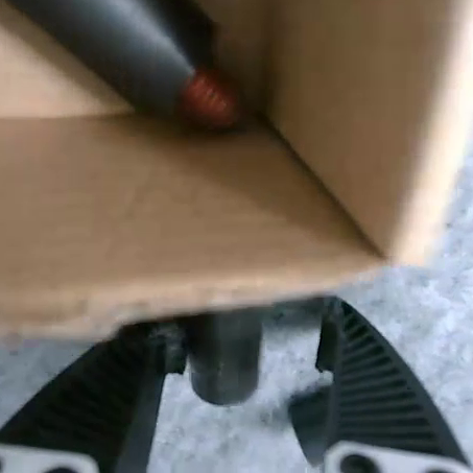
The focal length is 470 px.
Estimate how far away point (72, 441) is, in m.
0.08
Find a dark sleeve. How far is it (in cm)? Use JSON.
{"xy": [223, 356], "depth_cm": 10.1}
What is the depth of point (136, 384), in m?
0.09
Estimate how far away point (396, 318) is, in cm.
12.5
